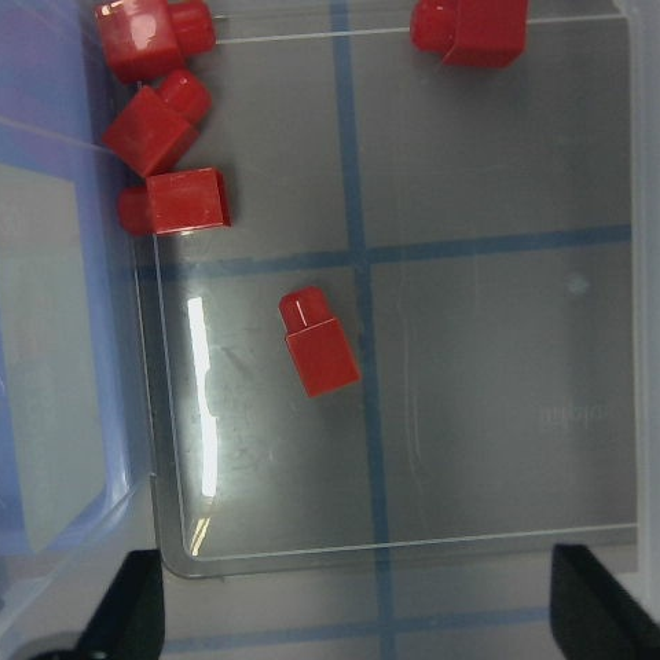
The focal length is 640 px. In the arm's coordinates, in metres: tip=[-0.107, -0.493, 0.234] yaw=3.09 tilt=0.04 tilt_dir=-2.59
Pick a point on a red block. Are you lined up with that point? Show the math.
Red block: at (319, 347)
Going straight down, the gripper lands at: (315, 391)
Error right in the image ≈ 0.001 m
Error up in the image ≈ 0.032 m
Image right, in the arm's axes = (cos(yaw), sin(yaw)) = (cos(3.09), sin(3.09)) = (-0.999, 0.052)
Image up, in the arm's axes = (-sin(yaw), cos(yaw)) = (-0.052, -0.999)
Move = error right · image right + error up · image up = 0.001 · (-0.999, 0.052) + 0.032 · (-0.052, -0.999) = (-0.003, -0.032) m
New position = tip + move = (-0.107, -0.493) + (-0.003, -0.032) = (-0.110, -0.525) m
Distance to move = √((-0.003)² + (-0.032)²) = 0.032 m
Lined up (within 0.02 m)? 0.032 ≥ 0.02, so no
